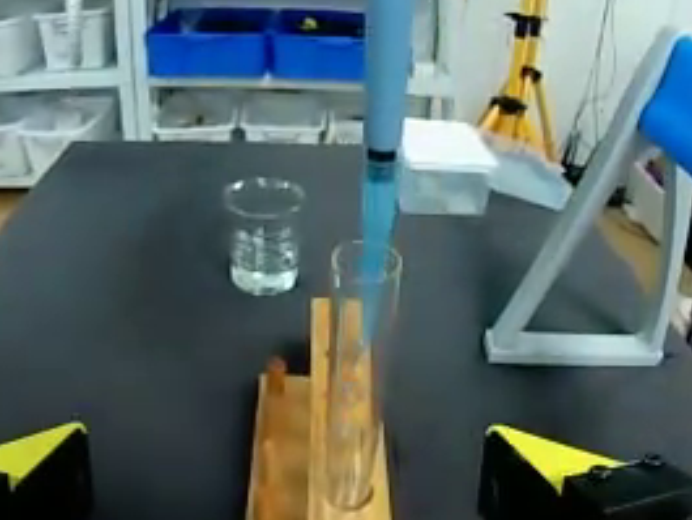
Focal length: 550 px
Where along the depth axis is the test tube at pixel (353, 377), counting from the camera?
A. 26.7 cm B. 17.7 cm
B
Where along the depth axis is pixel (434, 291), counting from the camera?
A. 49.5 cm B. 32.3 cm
A
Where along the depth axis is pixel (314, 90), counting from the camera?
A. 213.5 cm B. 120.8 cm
A
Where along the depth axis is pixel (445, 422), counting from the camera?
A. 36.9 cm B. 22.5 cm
A
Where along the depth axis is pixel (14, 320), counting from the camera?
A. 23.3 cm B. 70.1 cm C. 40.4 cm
C
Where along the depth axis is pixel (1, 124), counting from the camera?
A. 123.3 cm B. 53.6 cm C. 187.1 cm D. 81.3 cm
C
